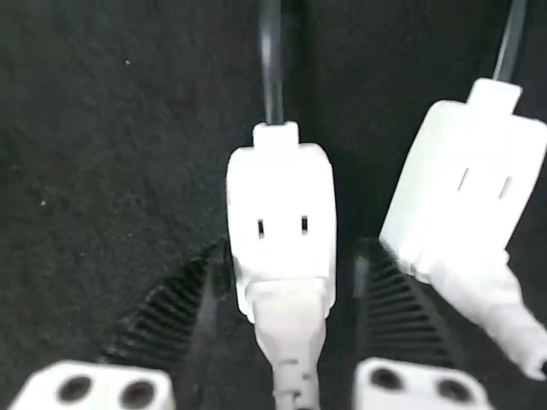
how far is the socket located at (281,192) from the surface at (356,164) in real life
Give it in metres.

0.036 m

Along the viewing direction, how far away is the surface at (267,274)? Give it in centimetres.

11.8 cm

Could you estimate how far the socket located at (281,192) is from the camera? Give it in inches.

4.4 in

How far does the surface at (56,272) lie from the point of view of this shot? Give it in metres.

0.132 m

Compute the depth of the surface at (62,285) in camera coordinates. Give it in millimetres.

134 mm

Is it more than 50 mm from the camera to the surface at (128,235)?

Yep

